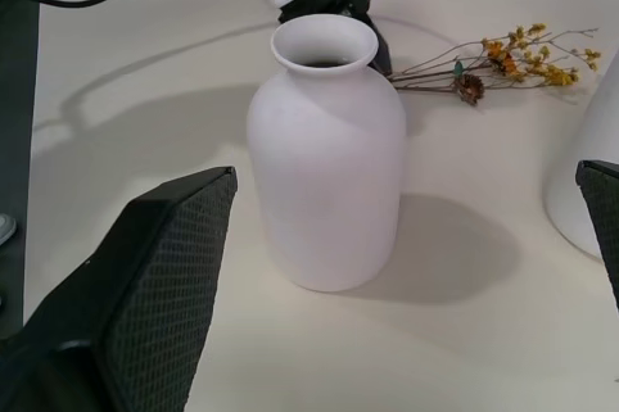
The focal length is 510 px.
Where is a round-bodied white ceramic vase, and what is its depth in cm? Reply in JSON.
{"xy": [328, 120], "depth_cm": 20.1}
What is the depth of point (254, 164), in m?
0.23
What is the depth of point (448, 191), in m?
0.32
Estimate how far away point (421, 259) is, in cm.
28.4
